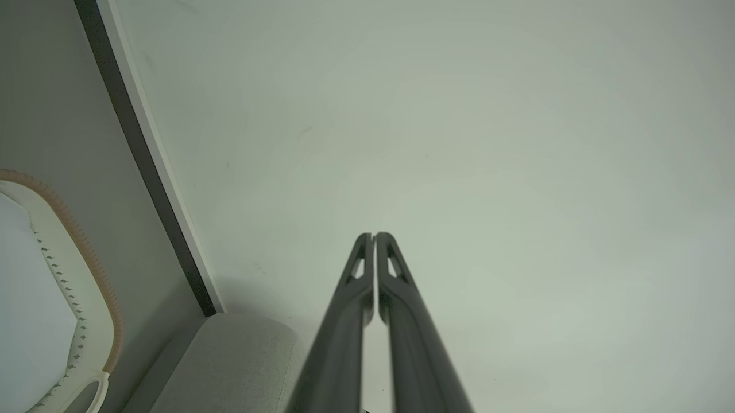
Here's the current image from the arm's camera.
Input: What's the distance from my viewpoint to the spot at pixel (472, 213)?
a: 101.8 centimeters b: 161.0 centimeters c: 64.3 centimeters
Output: c
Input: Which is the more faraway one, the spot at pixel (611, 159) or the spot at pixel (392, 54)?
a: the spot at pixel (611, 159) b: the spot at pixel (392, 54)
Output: a
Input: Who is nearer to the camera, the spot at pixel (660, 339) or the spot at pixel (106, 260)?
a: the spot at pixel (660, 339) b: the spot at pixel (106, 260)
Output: b
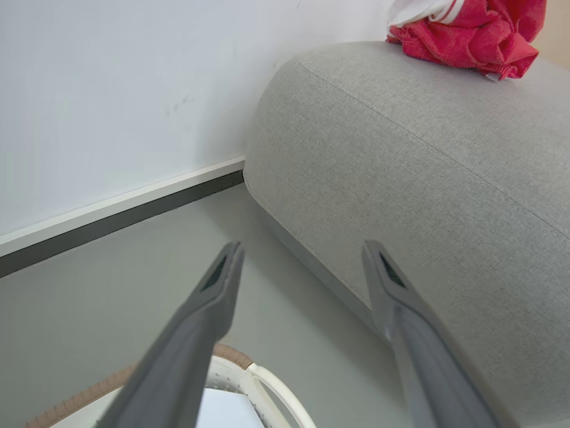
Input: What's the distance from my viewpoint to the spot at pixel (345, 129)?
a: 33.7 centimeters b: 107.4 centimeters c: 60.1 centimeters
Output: a
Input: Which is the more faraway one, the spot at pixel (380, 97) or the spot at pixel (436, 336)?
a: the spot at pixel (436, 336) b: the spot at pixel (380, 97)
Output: b
